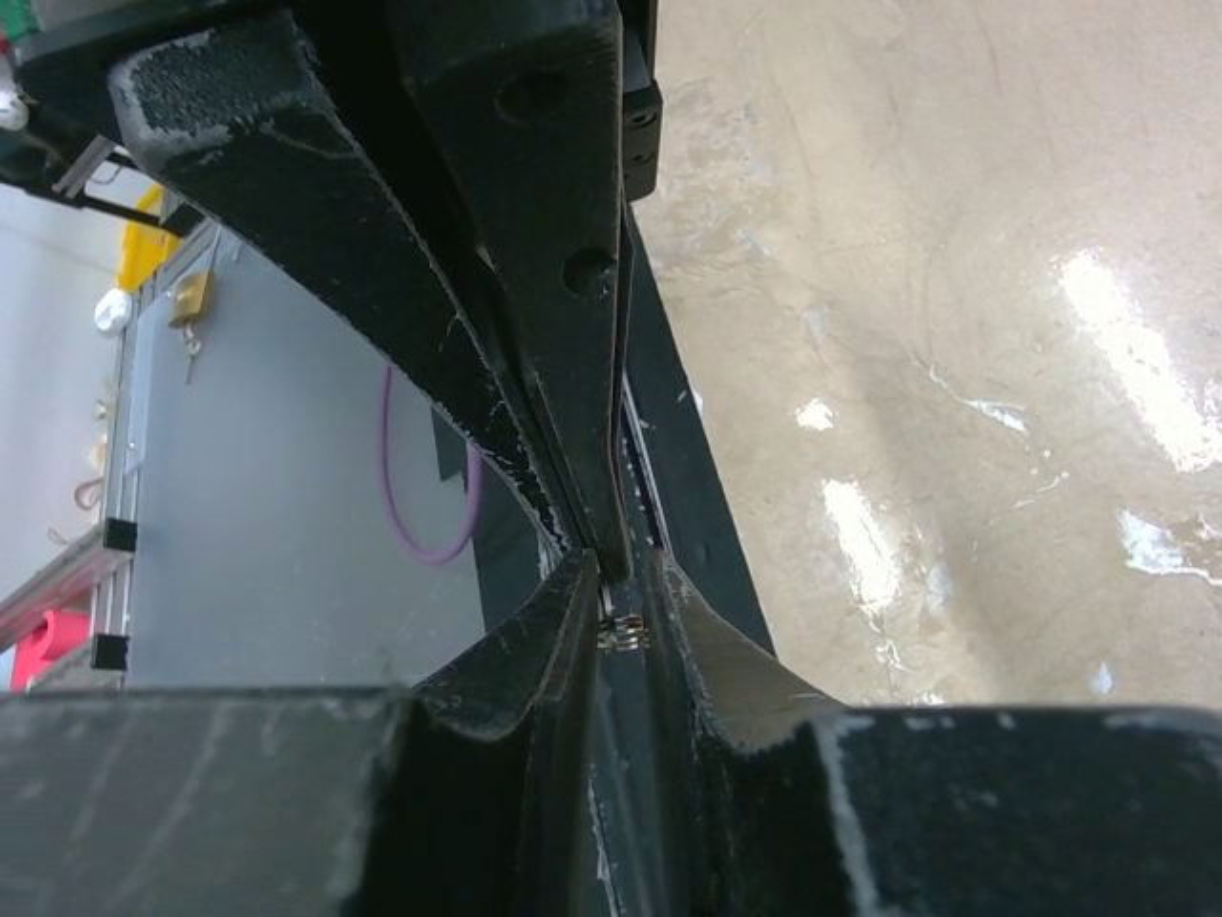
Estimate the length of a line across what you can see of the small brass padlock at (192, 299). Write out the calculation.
Actual size ≈ 5.0 cm
Endpoints: (187, 323), (198, 274)
Apparent size = sqrt((198 - 187)^2 + (323 - 274)^2) = 50 px
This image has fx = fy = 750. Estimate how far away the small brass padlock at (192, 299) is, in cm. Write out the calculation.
Depth = focal length * actual size / apparent size = 750 * 5.0 / 50 = 75.0 cm
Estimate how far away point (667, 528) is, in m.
0.363
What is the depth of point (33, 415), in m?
2.319
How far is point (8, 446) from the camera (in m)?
2.237
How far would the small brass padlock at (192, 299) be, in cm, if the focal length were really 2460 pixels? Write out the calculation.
Depth = focal length * actual size / apparent size = 2460 * 5.0 / 50 = 246.0 cm
